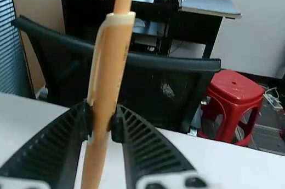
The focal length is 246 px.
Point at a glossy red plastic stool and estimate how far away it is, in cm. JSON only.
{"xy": [233, 97], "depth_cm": 127.2}
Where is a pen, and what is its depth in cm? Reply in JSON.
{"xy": [112, 49], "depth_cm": 11.3}
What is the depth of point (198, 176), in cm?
8.2
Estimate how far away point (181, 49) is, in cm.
203.9
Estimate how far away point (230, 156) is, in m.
0.528
